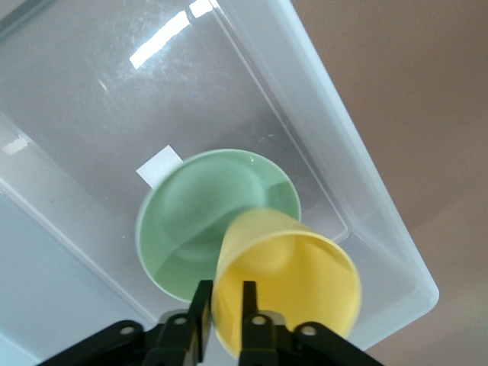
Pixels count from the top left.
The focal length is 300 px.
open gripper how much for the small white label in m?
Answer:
Approximately 0.018 m.
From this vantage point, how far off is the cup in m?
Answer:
Roughly 0.222 m.
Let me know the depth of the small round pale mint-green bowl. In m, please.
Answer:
It's 0.254 m away.
